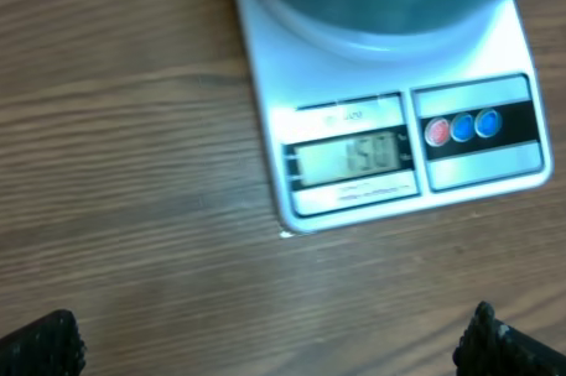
Relative to the camera, what is the 3D location of the display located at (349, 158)? Give three values in centimetres along the axes x forward, y left, z up.
Answer: [20.7, -3.6, 1.7]
